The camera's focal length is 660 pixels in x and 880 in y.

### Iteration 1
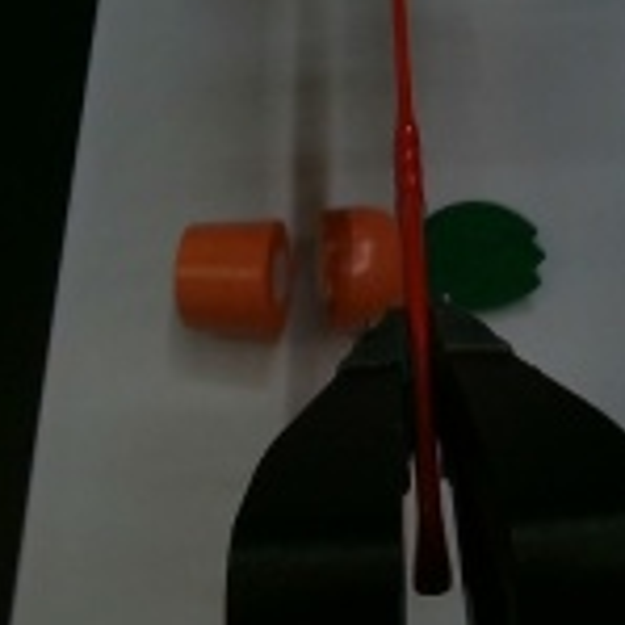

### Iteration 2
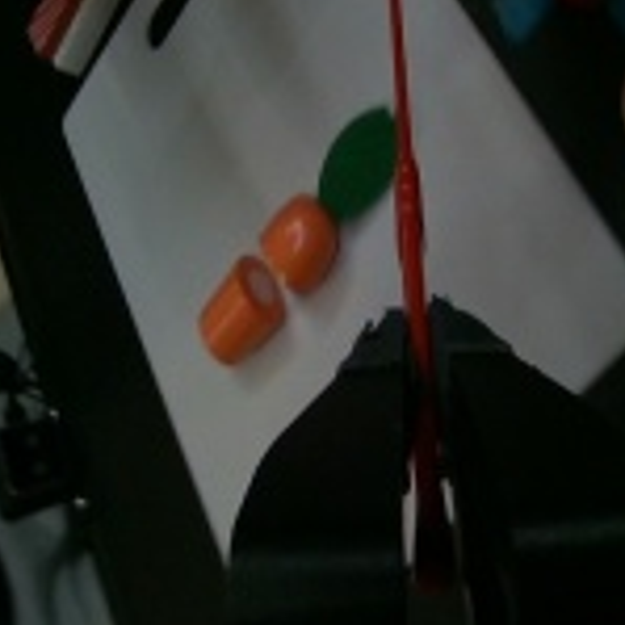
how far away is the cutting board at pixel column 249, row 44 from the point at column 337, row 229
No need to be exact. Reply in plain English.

Going straight from the point at column 337, row 229 to the cutting board at pixel column 249, row 44 covers 4 in.

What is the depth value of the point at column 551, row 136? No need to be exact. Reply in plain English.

From the viewpoint of this photo, the point at column 551, row 136 is 12 in away.

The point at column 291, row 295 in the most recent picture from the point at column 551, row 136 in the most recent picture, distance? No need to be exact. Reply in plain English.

The segment joining the point at column 291, row 295 in the most recent picture and the point at column 551, row 136 in the most recent picture has a length of 6 in.

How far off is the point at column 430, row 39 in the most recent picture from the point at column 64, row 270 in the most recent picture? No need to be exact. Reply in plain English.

The 3D distance between the point at column 64, row 270 in the most recent picture and the point at column 430, row 39 in the most recent picture comes to 12 in.

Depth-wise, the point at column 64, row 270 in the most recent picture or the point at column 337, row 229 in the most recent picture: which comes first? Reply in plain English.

Of the point at column 64, row 270 in the most recent picture and the point at column 337, row 229 in the most recent picture, the one in front from the camera's view is the point at column 337, row 229 in the most recent picture.

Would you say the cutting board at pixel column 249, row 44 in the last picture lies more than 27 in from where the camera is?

No

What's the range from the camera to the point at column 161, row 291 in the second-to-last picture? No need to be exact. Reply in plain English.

The depth of the point at column 161, row 291 in the second-to-last picture is 11 in.

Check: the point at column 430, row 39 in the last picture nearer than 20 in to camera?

Yes

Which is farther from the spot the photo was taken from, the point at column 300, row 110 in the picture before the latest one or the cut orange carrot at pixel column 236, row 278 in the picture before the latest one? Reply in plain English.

Of the point at column 300, row 110 in the picture before the latest one and the cut orange carrot at pixel column 236, row 278 in the picture before the latest one, the one sitting further away is the point at column 300, row 110 in the picture before the latest one.

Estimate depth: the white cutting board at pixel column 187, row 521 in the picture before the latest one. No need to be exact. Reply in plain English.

The white cutting board at pixel column 187, row 521 in the picture before the latest one lies at roughly 10 in from the camera.

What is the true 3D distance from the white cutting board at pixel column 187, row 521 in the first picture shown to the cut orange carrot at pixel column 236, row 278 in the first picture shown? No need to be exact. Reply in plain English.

The actual distance between the white cutting board at pixel column 187, row 521 in the first picture shown and the cut orange carrot at pixel column 236, row 278 in the first picture shown is close to 3 in.

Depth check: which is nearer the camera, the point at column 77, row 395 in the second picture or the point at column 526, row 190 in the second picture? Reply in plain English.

Measured from the camera, the closer of the point at column 77, row 395 in the second picture and the point at column 526, row 190 in the second picture is the point at column 526, row 190 in the second picture.

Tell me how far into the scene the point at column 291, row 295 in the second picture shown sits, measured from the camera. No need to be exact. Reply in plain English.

From where the picture was taken, the point at column 291, row 295 in the second picture shown is about 15 in away.

